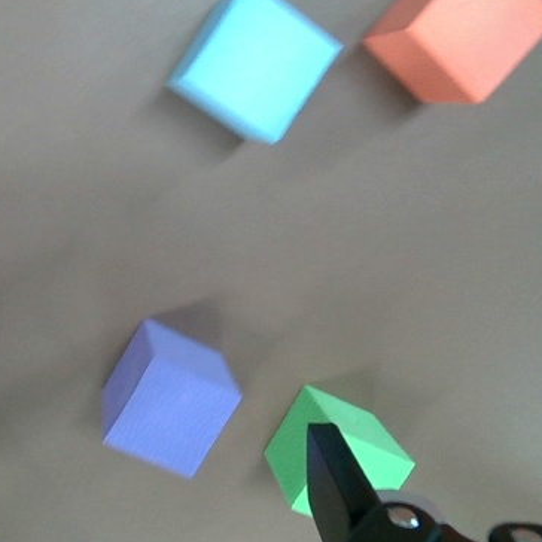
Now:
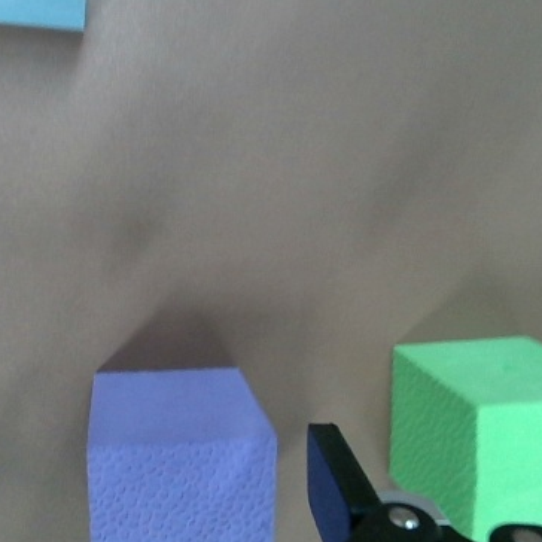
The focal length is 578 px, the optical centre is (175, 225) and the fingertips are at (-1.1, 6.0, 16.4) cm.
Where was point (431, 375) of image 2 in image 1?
[320, 408]
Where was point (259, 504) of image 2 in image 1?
[217, 423]
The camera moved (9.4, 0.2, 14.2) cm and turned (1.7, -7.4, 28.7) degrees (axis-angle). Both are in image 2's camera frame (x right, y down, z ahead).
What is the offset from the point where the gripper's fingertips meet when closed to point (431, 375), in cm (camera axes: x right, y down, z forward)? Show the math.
In image 1: (320, 408)
Lens distortion: small
Corrected for the turn = (320, 408) rotated by (-1.7, 7.4, -28.7) degrees = (481, 319)
Parallax in y = 319 - 375 = -56 px
Pixels from centre = 319 - 225 = 94 px
Depth = (focal length * move down - pixels from centre * move ahead) / parallax = (578 * 0.2 - 94 * 14.2) / (-56) = (115.6 - 1334.8) / (-56) = -1219.2 / (-56) = 21.8 cm
Right of the camera = (x - centre x) * depth / focal length = (431 - 175) * 21.8 / 578 = 9.7 cm
Down from the camera = (y - centre y) * depth / focal length = (375 - 225) * 21.8 / 578 = 5.7 cm
From the fingertips = (right, down, depth) - fingertips = (9.7, 5.7, 21.8) - (-1.1, 6.0, 16.4) = (10.8, -0.3, 5.4) cm
Between the fingers? no
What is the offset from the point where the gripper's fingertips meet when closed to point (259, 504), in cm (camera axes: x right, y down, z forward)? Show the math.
In image 1: (217, 423)
Lens distortion: small
Corrected for the turn = (217, 423) rotated by (-1.7, 7.4, -28.7) degrees = (390, 382)
Parallax in x = 390 - 259 = 131 px
Pixels from centre = 390 - 175 = 215 px
Depth = (focal length * move right - pixels from centre * move ahead) / parallax = (578 * 9.4 - 215 * 14.2) / 131 = (5433.2 - 3053) / 131 = 2380.2 / 131 = 18.2 cm
Right of the camera = (x - centre x) * depth / focal length = (259 - 175) * 18.2 / 578 = 2.6 cm
Down from the camera = (y - centre y) * depth / focal length = (504 - 225) * 18.2 / 578 = 8.8 cm
From the fingertips = (right, down, depth) - fingertips = (2.6, 8.8, 18.2) - (-1.1, 6.0, 16.4) = (3.7, 2.8, 1.8) cm
Between the fingers? no
